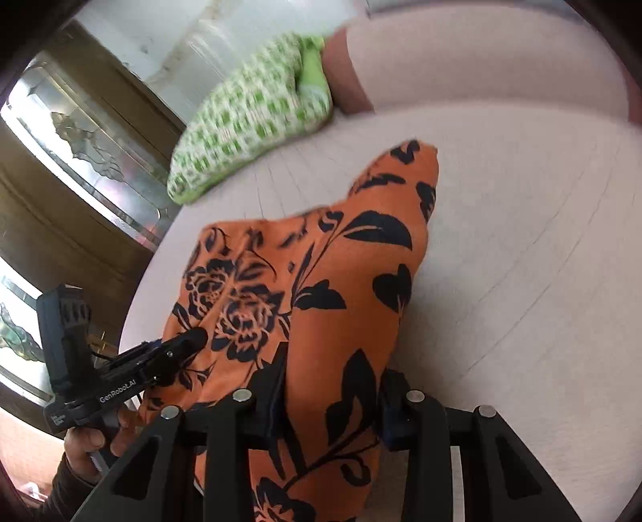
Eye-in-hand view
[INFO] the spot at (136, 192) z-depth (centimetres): 78.1
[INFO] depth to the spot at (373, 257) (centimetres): 9.0
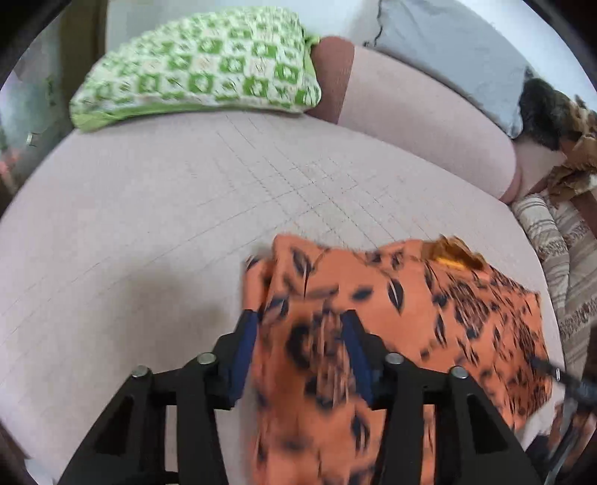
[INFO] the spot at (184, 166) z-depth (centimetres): 25.4
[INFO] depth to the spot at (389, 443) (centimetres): 3.8
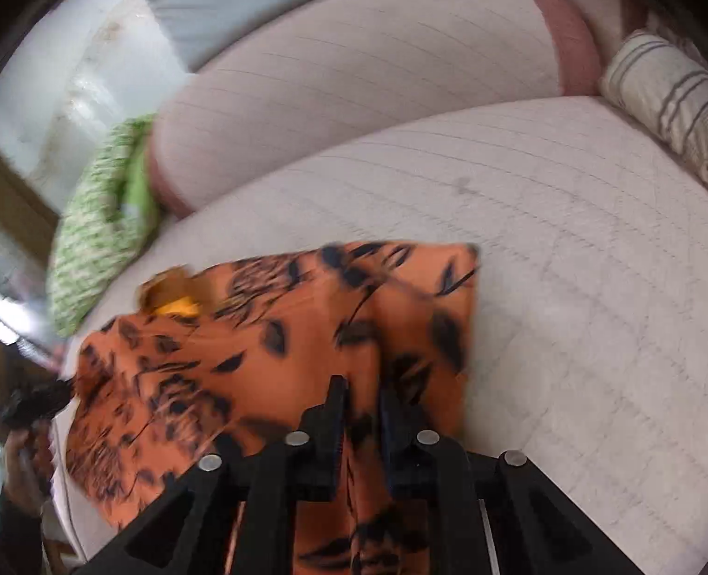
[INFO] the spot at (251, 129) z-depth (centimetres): 35.0
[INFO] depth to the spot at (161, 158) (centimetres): 40.3
